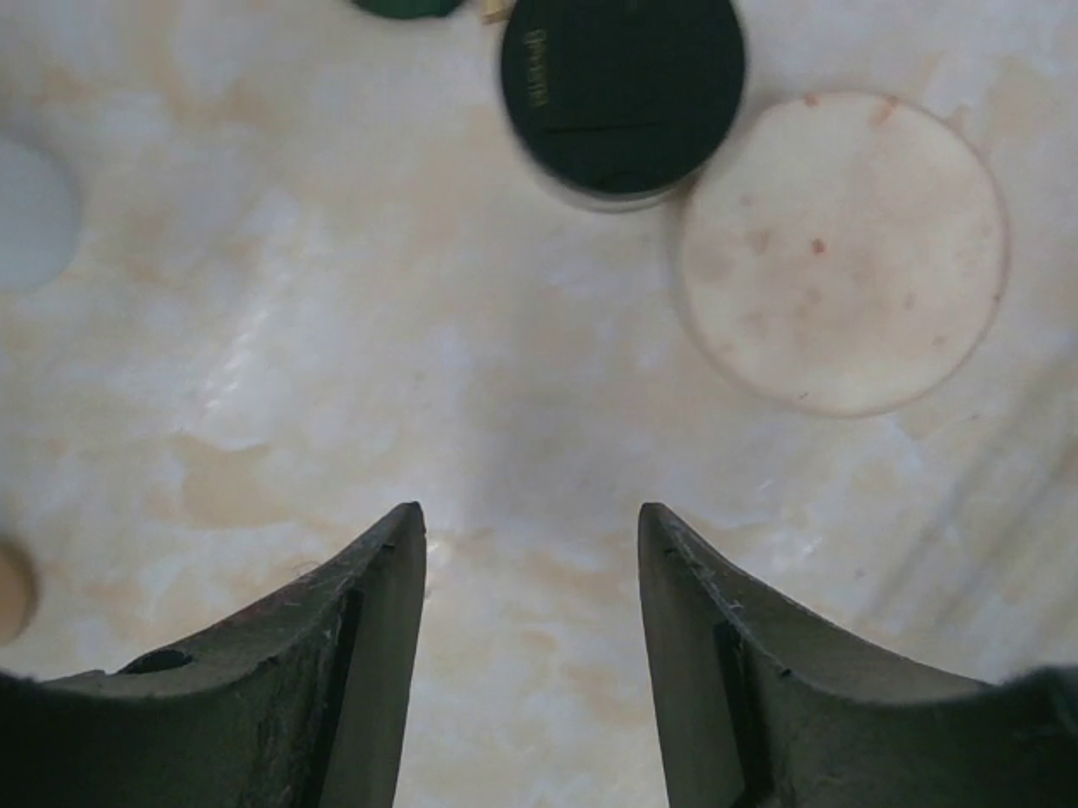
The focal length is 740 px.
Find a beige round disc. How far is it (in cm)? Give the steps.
Pixel: (845, 229)
Endpoints: (753, 386), (936, 119)
Apparent span = √((936 − 753)² + (386 − 119)²) = 324 px
True span ≈ 8.5 cm
Depth = focal length × true span / apparent span = 740 × 8.5 / 324 = 19.4 cm
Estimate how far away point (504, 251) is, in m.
0.212
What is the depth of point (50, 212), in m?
0.205
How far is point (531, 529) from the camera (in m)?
0.219
